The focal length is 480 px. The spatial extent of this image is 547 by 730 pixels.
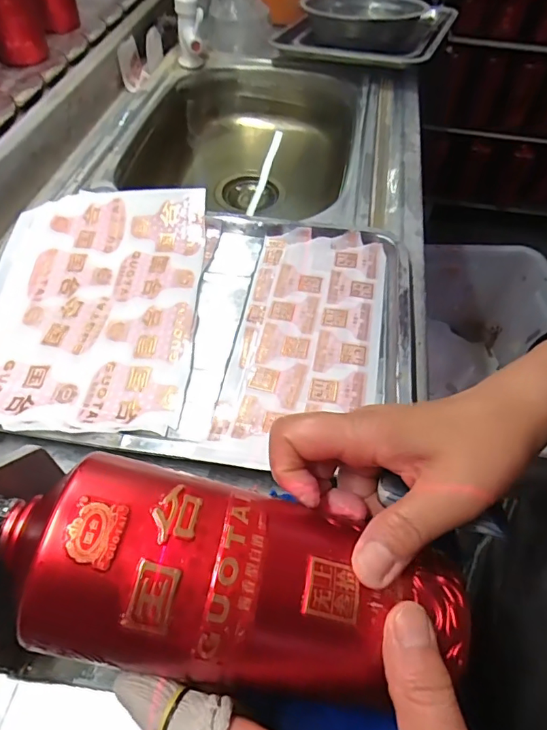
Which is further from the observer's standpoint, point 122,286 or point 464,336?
point 464,336

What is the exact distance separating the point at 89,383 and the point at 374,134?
49.8 cm

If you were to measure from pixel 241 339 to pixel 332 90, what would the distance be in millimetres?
570

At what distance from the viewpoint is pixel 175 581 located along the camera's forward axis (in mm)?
180

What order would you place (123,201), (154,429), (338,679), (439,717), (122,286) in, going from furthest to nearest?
(123,201), (122,286), (154,429), (338,679), (439,717)

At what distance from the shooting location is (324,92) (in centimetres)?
79.5

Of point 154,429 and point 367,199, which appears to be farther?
point 367,199

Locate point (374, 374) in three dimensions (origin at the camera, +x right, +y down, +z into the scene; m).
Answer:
(0.083, 0.008, 0.398)

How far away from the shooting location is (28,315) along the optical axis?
0.441 m

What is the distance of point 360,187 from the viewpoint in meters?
0.575

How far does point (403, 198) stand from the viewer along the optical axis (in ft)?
1.843

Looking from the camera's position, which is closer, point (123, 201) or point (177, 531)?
point (177, 531)

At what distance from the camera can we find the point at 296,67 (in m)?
0.791

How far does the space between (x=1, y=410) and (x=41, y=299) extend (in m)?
0.132

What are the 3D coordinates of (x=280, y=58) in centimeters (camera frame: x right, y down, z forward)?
(1.2, -50.0, 79.6)

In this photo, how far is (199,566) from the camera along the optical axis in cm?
18.4

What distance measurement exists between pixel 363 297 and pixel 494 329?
1053mm

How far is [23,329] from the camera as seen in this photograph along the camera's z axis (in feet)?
1.412

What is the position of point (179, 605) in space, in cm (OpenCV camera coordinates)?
(-3.5, 9.0, 17.9)

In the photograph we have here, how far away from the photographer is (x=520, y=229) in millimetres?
1680

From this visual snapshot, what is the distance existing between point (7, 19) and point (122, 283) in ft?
1.627

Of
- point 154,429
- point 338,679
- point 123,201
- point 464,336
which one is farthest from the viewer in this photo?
point 464,336

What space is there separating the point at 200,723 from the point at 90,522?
0.086m
